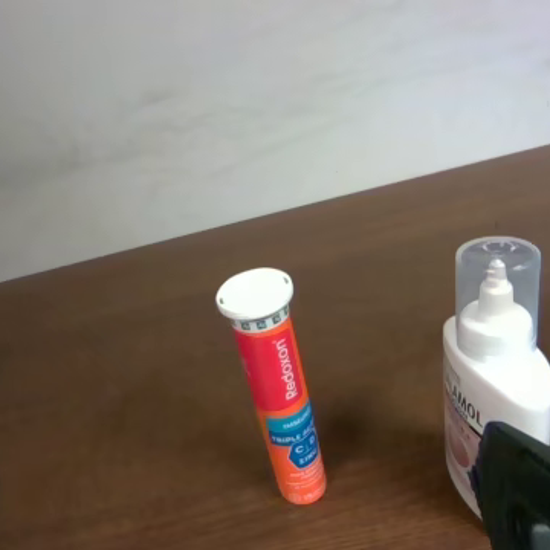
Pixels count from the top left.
[request] If someone named the wrong side of the bottle located at [497, 384] for the tube from the camera's view, which side would a correction say: left or right?
[reply] Left.
[request] Suppose the tube and the bottle located at [497, 384] trade spots. Would the tube then be the one farther left in the image?
[reply] No.
